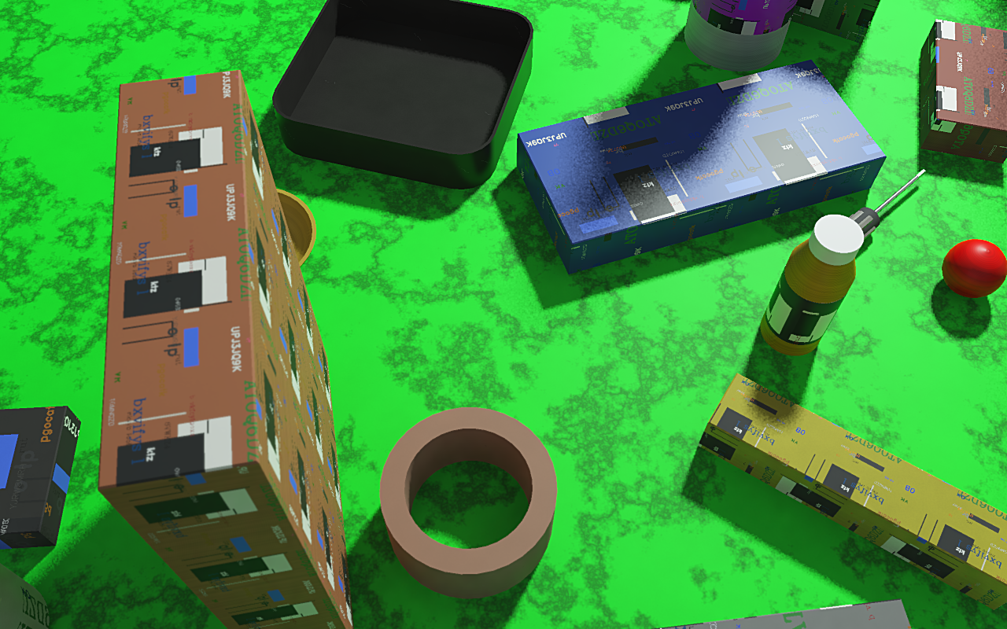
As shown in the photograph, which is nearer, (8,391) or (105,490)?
(105,490)

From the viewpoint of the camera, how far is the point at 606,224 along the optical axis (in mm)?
668

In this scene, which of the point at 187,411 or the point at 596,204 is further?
the point at 596,204

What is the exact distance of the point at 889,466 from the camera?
569mm

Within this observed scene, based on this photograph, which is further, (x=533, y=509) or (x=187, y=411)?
(x=533, y=509)

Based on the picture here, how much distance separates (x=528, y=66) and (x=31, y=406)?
1.529 ft

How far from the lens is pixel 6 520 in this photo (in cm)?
55.6

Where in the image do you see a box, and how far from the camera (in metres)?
[218,366], 0.340 metres

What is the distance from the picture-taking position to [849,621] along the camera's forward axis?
0.488m

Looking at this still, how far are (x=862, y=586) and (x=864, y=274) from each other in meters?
0.240

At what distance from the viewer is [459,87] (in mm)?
793

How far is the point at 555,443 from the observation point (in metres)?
0.614

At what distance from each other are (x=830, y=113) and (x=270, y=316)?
1.687 ft

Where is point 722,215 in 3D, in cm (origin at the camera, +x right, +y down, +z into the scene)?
(16.5, -7.5, 69.5)

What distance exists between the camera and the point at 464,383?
0.639m

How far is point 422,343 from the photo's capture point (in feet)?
2.153

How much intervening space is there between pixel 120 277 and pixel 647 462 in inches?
14.36

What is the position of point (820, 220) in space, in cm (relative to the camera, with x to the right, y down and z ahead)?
(19.8, -5.9, 57.5)
